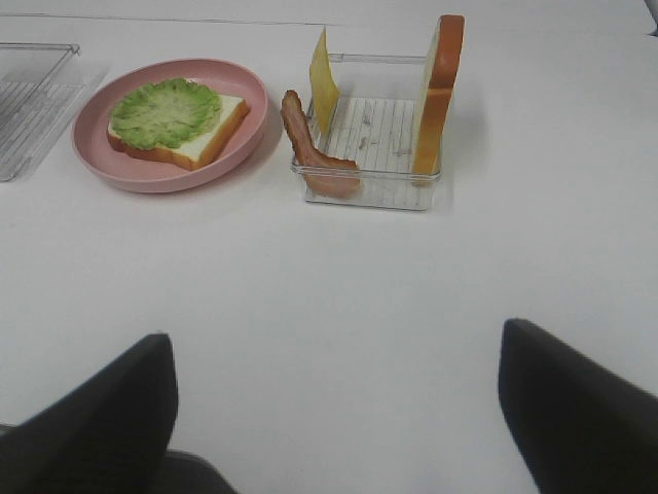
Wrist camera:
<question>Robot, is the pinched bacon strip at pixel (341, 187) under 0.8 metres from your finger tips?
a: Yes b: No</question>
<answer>a</answer>
